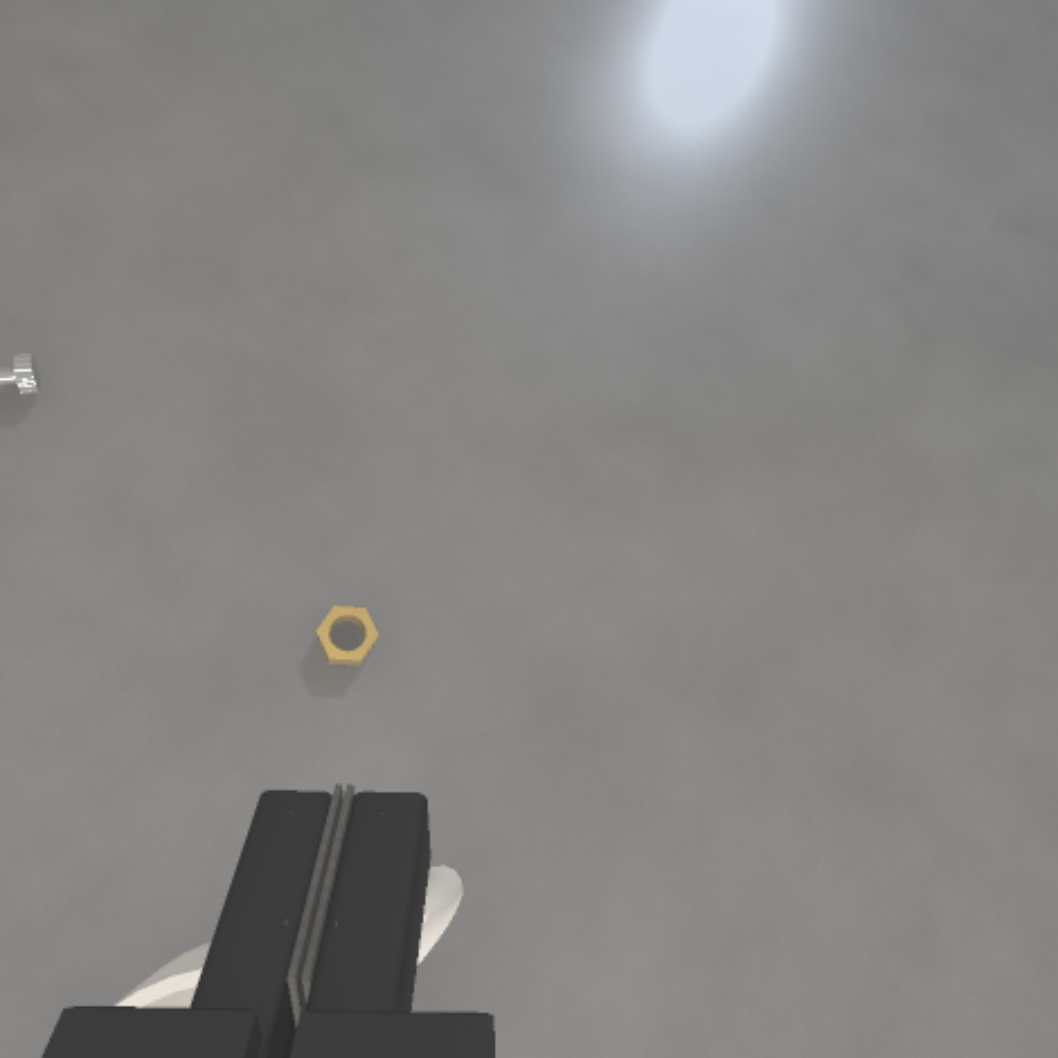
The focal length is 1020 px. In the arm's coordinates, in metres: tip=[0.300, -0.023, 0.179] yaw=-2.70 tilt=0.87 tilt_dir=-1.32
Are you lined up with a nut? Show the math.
Nut: pixel (354, 617)
Spot straight below the gripper: (324, 837)
Gap right in the image ≈ 0.004 m
Gap up in the image ≈ 0.064 m
Image right, in the arm's axes = (cos(yaw), sin(yaw)) = (cos(-2.70), sin(-2.70)) = (-0.904, -0.427)
Image up, in the arm's axes = (-sin(yaw), cos(yaw)) = (0.427, -0.904)
Move = gap right * image right + gap up * image up = 0.004 * (-0.904, -0.427) + 0.064 * (0.427, -0.904) = (0.024, -0.060) m
Goal = tip + move = (0.300, -0.023) + (0.024, -0.060) = (0.324, -0.083) m
Distance to move = sqrt(0.024^2 + (-0.060)^2) = 0.065 m
Lined up (within 0.02 m)? 0.065 >= 0.02, so no
